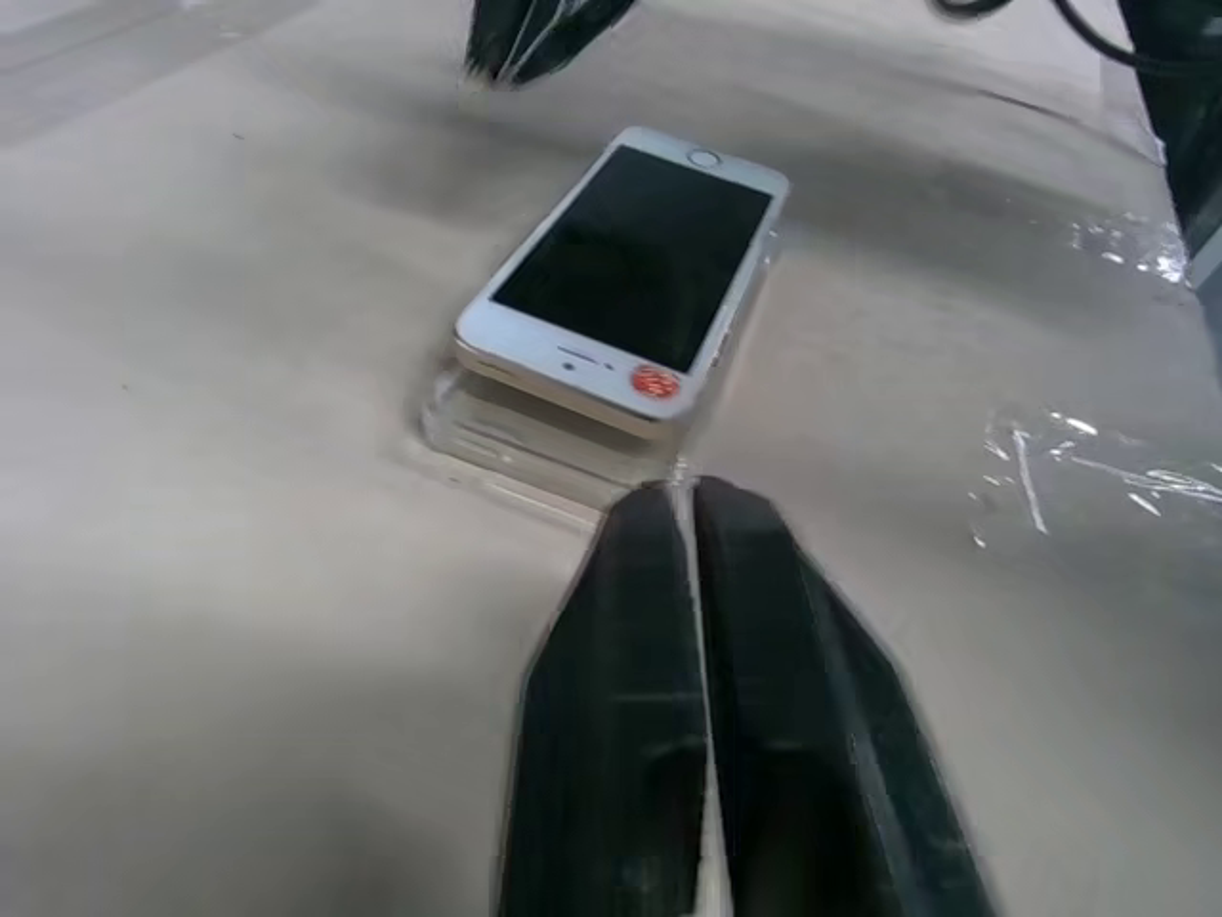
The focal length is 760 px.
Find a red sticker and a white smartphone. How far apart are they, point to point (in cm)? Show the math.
Red sticker: at (655, 383), depth ≈ 16.3 cm
White smartphone: at (604, 319), depth ≈ 17.2 cm
Gap in the image plane ≈ 1.9 cm
Depth gap = 17.2 − 16.3 = 0.9 cm
Straight-line distance = √(gap in the image plane² + depth gap²) = √(1.9² + 0.9²) = 2.1 cm
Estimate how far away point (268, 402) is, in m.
0.153
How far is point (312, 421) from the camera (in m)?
0.152
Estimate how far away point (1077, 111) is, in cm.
33.4
